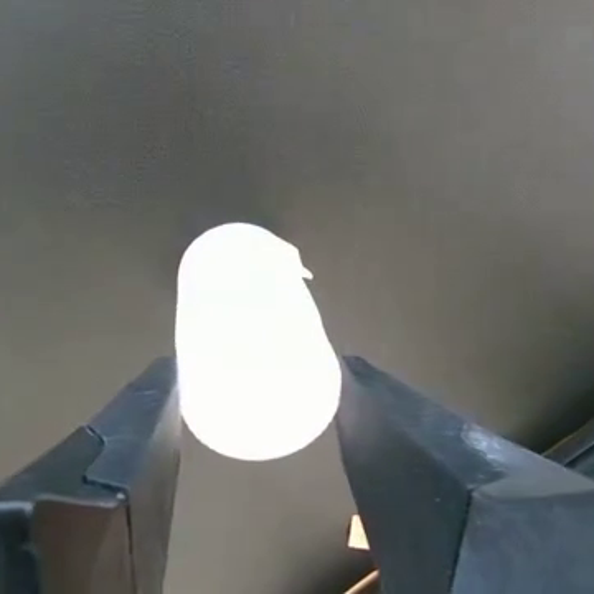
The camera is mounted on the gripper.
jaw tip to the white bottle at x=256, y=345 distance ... 19 mm
